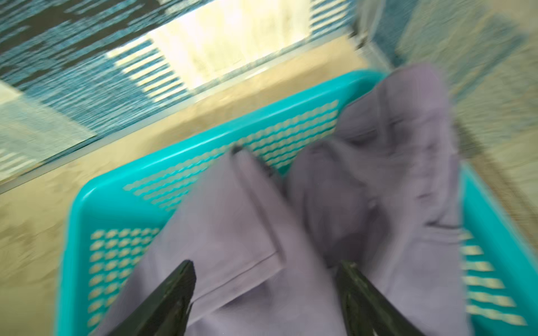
How far should the hand move laterally to line up with the turquoise plastic basket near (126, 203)? Tell me briefly. -> Probably 7 inches to the left.
I want to know how far the turquoise plastic basket is from the camera. Tell me briefly. -> 9 inches from the camera.
